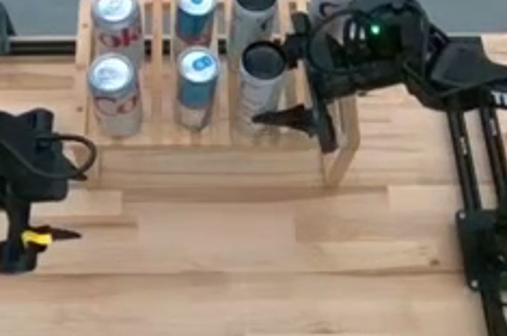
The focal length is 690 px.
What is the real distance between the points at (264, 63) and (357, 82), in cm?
12.3
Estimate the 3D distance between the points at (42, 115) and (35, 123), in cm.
1.2
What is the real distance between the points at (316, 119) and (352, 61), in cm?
8.8
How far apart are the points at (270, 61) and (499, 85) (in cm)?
27.7
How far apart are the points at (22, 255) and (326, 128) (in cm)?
38.2
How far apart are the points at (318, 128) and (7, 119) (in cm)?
37.8
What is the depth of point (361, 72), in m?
0.84
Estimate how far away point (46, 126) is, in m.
0.76
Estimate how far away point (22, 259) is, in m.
0.70
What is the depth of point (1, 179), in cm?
70.1
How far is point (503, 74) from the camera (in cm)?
76.2
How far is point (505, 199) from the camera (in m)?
0.93
